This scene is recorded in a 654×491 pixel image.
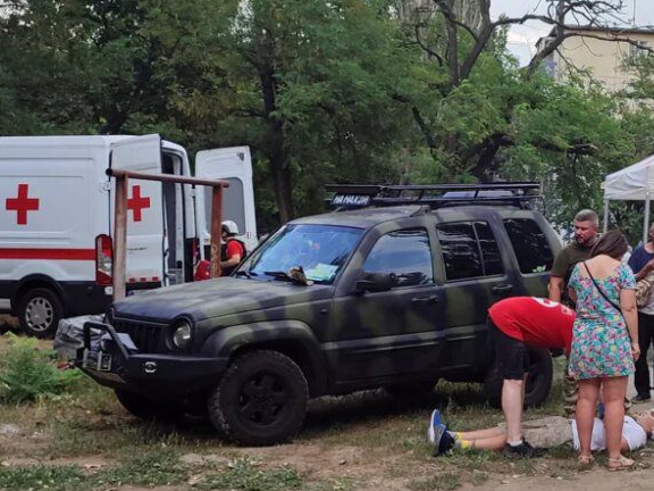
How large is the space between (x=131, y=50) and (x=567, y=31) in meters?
11.3

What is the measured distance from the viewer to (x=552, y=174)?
2407 centimetres

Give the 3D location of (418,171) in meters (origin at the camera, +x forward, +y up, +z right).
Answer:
(22.07, 1.53, 1.88)

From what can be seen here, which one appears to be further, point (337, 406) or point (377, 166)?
point (377, 166)

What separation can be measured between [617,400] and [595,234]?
195 cm

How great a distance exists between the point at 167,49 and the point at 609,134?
9549 mm

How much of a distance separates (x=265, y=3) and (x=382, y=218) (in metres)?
12.2

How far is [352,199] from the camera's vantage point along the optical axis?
32.1 ft

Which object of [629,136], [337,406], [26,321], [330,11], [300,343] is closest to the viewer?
[300,343]

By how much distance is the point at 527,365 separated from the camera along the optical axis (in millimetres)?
9301

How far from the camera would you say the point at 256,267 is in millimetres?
8981

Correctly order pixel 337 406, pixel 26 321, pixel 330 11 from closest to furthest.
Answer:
1. pixel 337 406
2. pixel 26 321
3. pixel 330 11

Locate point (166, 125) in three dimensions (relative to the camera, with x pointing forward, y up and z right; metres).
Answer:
(22.56, 2.51, -3.36)

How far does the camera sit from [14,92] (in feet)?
63.9

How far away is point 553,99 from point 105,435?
17152 millimetres

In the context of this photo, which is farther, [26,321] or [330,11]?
[330,11]

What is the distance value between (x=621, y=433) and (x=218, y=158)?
983cm

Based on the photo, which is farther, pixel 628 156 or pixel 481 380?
pixel 628 156

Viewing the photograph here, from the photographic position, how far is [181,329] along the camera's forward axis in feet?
25.1

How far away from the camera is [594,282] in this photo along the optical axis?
7224 millimetres

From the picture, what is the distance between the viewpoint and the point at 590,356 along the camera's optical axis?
7.21 meters

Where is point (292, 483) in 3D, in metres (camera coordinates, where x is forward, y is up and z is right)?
(6.70, -1.48, -0.21)

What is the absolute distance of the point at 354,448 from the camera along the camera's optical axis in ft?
25.9
